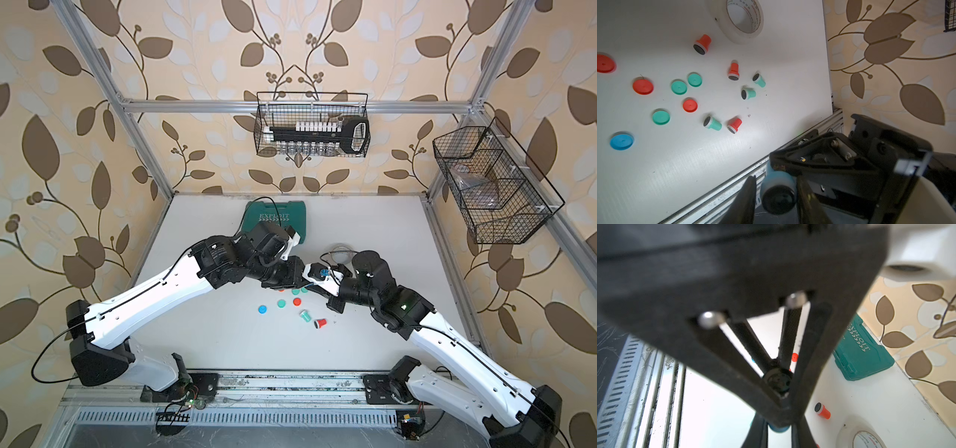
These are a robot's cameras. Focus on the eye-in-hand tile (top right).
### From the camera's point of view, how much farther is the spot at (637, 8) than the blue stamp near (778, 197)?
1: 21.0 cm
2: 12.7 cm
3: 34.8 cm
2

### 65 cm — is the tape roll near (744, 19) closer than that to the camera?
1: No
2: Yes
2

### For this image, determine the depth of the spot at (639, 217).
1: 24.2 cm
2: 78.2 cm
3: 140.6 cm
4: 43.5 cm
1

